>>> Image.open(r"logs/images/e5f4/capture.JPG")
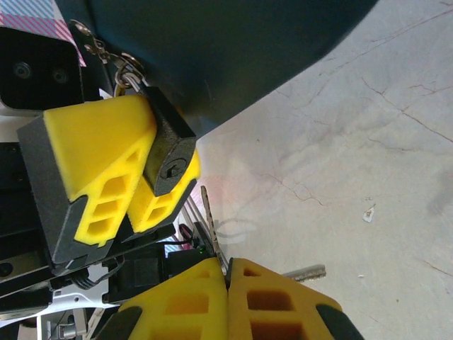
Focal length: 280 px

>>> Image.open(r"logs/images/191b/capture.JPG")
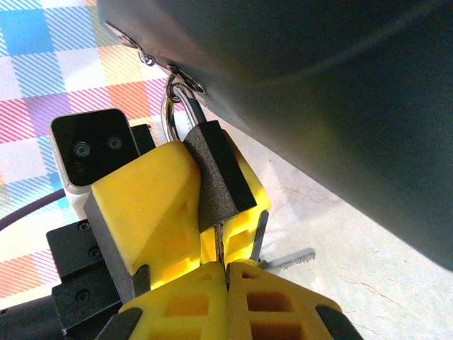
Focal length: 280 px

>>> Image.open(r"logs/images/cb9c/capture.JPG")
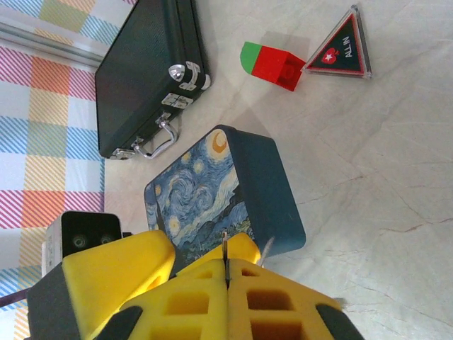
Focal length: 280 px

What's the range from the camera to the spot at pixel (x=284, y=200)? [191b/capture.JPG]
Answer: about 30.5 centimetres
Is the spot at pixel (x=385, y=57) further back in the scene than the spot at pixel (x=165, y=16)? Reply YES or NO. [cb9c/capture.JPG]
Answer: NO
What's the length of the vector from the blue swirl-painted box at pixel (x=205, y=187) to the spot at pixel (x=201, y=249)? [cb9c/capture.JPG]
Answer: about 6.0 centimetres
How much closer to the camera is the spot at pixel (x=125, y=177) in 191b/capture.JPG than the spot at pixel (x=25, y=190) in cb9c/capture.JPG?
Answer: 56.6 centimetres
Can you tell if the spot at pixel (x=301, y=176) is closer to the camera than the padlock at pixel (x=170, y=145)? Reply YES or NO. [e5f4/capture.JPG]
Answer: NO
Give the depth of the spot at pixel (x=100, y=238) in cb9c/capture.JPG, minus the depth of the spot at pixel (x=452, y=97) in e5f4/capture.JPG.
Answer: 8.2 centimetres
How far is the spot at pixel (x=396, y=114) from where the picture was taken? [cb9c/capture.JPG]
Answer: about 21.9 centimetres
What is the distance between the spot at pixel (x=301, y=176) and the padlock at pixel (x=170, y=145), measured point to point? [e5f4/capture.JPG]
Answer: about 12.8 centimetres
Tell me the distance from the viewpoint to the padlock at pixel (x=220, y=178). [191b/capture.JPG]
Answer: about 8.6 centimetres
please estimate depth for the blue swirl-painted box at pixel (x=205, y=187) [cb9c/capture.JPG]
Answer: about 27.3 centimetres
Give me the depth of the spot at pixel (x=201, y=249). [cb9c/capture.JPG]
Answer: about 27.3 centimetres
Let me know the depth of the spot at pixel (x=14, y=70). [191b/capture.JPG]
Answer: about 59.2 centimetres
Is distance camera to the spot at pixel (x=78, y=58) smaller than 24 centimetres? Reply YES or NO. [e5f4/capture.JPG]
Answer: YES
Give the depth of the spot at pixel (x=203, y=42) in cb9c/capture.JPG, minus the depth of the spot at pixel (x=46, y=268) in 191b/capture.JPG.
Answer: -24.7 centimetres
